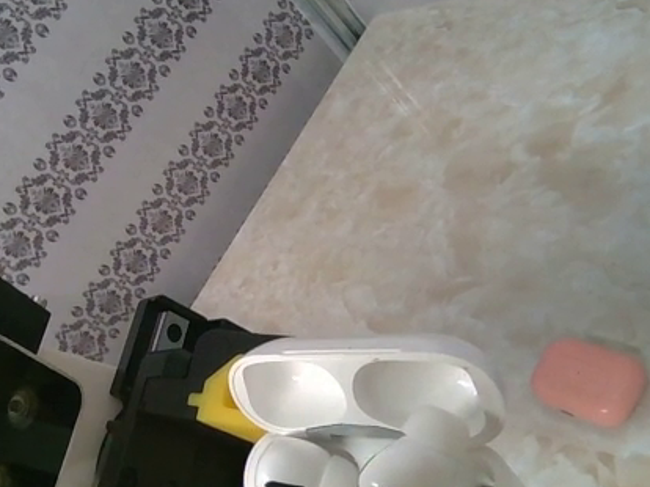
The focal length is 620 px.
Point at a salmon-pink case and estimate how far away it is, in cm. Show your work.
Position in the image: (587, 380)
Endpoints: (577, 418), (602, 342)
Size in pixels = √((602 − 577)² + (418 − 342)²) = 80 px
Real size ≈ 4.8 cm
Depth = focal length × real size ÷ size in pixels = 620 × 4.8 ÷ 80 = 37.2 cm
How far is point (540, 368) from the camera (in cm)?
38.4
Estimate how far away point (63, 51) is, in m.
0.68
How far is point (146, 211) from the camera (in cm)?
76.8
